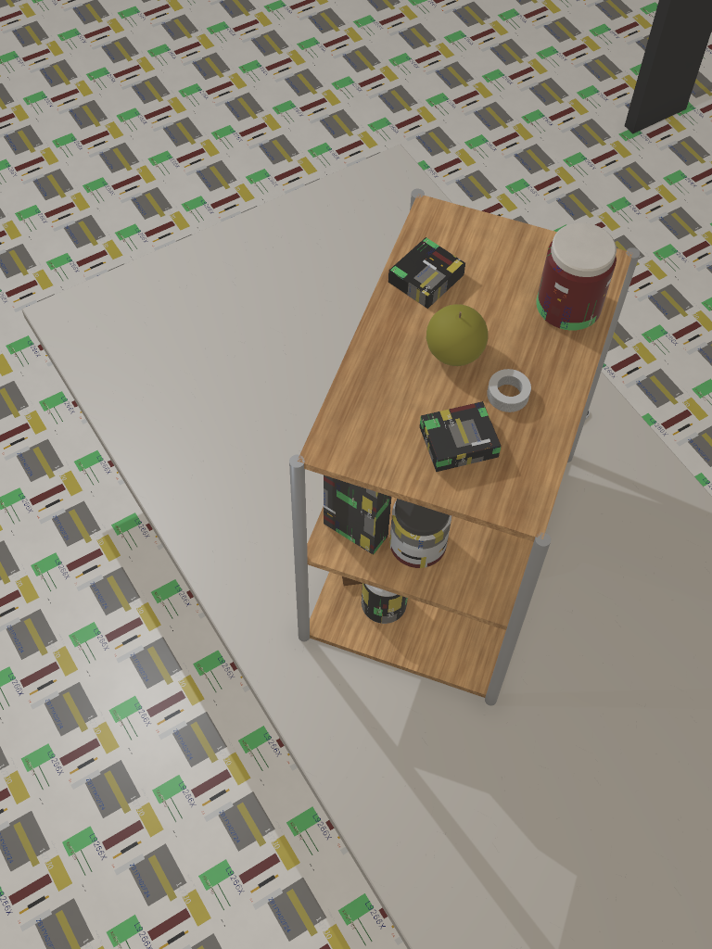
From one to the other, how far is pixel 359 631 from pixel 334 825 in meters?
0.306

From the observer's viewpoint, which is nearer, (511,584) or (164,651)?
(511,584)

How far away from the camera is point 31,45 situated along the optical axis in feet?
12.045

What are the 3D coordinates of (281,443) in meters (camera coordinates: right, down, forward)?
(-0.132, -0.055, 2.136)

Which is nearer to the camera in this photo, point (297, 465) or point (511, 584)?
point (297, 465)

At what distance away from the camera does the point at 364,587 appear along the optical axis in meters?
1.877

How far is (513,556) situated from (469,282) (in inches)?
15.44

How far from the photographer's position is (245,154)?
11.334ft

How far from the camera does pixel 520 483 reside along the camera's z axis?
1.477 m

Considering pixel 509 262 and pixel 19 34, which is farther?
pixel 19 34

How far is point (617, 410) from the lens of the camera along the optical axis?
218.8cm

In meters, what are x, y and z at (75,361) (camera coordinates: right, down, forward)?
(-0.515, -0.207, 2.218)

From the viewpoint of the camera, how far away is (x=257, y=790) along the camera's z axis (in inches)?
98.87

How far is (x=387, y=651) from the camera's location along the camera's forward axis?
6.308 ft

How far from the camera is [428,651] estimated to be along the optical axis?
192.5 centimetres

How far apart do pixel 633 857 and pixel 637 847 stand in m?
0.016

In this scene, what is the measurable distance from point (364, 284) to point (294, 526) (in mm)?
839

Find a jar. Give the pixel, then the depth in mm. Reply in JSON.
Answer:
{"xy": [576, 276], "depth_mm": 1509}
